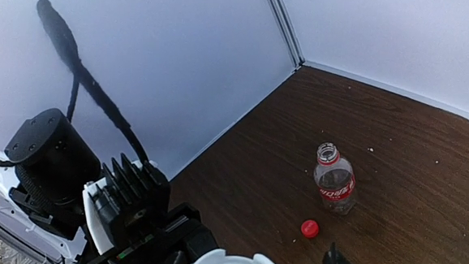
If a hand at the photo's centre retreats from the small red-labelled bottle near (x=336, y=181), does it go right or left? left
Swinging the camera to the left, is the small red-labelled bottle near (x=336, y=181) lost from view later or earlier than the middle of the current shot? earlier
